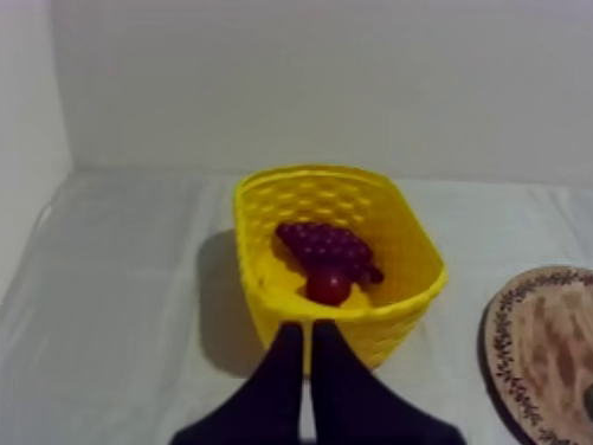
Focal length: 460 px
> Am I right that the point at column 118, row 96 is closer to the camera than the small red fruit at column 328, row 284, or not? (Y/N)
N
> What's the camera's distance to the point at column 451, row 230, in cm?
65.5 centimeters
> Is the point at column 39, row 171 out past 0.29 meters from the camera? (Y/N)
Y
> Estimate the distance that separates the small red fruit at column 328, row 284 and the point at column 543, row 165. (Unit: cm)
51.5 centimeters
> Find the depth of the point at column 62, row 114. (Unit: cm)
69.5 centimeters
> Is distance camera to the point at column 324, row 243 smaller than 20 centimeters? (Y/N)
N
